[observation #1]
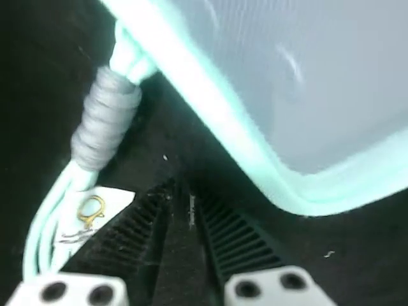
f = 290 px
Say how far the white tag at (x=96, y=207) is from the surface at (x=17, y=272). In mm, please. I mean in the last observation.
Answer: approximately 76 mm
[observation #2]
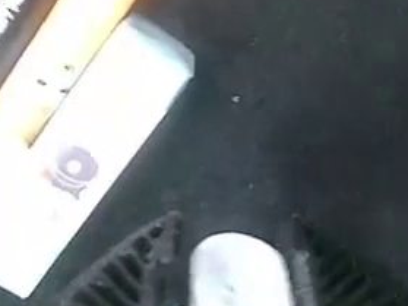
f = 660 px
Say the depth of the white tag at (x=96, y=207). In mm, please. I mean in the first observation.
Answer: approximately 135 mm
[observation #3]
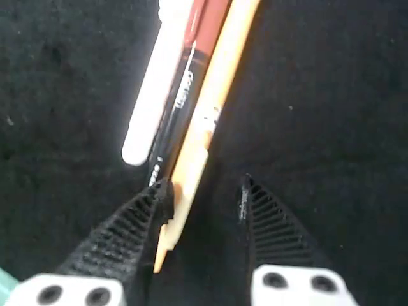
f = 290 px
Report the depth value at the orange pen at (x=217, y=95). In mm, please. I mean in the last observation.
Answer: approximately 127 mm
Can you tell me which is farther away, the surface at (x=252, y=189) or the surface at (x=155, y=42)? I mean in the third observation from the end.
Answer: the surface at (x=252, y=189)
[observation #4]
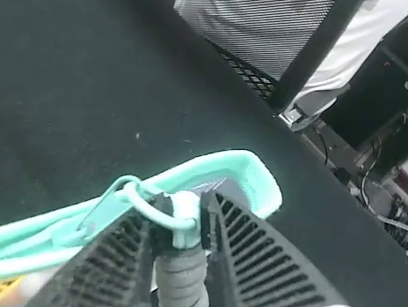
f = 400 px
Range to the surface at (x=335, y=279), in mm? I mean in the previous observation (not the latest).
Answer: approximately 78 mm
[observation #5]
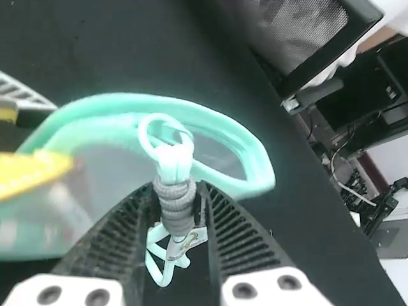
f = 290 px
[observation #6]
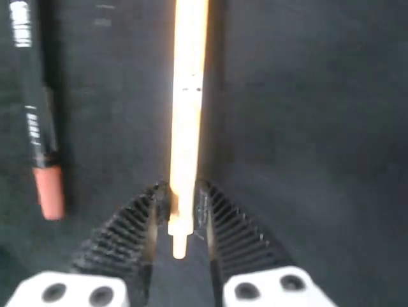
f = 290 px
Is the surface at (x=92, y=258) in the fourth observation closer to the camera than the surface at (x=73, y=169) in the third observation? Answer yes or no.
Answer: yes
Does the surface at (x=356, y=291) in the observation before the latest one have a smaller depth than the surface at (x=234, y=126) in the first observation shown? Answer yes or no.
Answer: no
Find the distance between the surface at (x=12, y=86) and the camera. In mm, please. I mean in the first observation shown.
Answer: approximately 114 mm
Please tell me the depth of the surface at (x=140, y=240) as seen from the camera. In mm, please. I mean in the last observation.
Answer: approximately 92 mm
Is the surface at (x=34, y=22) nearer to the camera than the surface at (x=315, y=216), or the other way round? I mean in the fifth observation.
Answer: the surface at (x=34, y=22)
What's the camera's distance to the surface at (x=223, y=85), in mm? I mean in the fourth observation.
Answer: approximately 518 mm
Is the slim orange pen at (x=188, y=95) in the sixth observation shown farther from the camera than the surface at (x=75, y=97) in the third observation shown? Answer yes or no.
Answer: no
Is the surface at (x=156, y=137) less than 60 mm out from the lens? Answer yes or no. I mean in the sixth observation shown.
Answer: no
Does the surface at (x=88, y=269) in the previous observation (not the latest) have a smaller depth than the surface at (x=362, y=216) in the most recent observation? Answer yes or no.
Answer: yes
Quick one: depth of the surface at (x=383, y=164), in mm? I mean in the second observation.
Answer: approximately 149 mm
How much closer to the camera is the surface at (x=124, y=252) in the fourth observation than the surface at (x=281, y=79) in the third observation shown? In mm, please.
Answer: 31 mm
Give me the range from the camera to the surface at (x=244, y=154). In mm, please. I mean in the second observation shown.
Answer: approximately 150 mm
